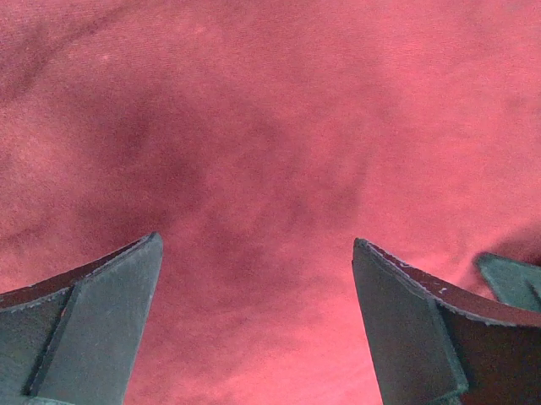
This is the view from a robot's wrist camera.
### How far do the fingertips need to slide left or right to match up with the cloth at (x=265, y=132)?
right by 0.3cm

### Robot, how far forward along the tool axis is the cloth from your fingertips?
5.2cm

